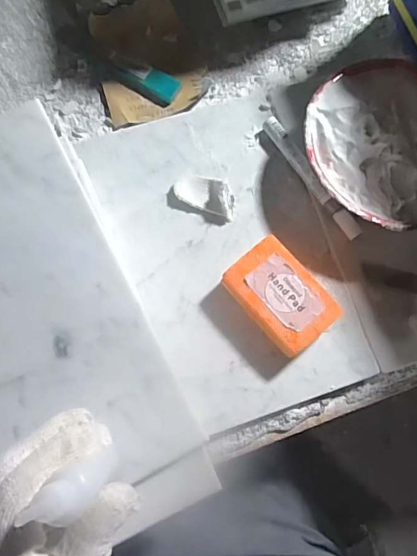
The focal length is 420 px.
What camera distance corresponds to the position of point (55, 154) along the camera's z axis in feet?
1.113

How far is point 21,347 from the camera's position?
11.76 inches

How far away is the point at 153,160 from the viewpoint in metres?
0.418

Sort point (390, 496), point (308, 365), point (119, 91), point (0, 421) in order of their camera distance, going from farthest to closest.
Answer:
1. point (390, 496)
2. point (119, 91)
3. point (308, 365)
4. point (0, 421)

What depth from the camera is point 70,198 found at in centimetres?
33.1

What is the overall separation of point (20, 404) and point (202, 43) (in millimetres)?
410

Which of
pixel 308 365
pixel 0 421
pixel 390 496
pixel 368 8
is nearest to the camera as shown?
pixel 0 421

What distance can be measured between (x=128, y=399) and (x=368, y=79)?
353 mm

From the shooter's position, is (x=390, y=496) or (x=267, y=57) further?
(x=390, y=496)

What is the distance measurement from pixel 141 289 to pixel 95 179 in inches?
4.75

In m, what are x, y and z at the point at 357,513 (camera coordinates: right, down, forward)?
(0.381, 0.602, 1.060)

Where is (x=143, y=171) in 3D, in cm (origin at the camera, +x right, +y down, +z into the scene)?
(-6.4, -10.5, 41.5)

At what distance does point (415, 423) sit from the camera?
112.8 centimetres

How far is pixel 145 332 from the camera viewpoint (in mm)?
305

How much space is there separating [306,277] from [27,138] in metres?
0.255

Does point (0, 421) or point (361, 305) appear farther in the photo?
point (361, 305)

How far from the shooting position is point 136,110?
43.8cm

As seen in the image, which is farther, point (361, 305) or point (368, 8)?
point (368, 8)

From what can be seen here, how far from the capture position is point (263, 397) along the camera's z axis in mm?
363

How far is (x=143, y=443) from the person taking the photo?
0.285 meters

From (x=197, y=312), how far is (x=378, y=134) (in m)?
0.227

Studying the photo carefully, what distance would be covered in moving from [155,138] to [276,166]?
12.3 centimetres

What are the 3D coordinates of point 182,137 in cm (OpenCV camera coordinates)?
(-2.6, -14.1, 42.6)
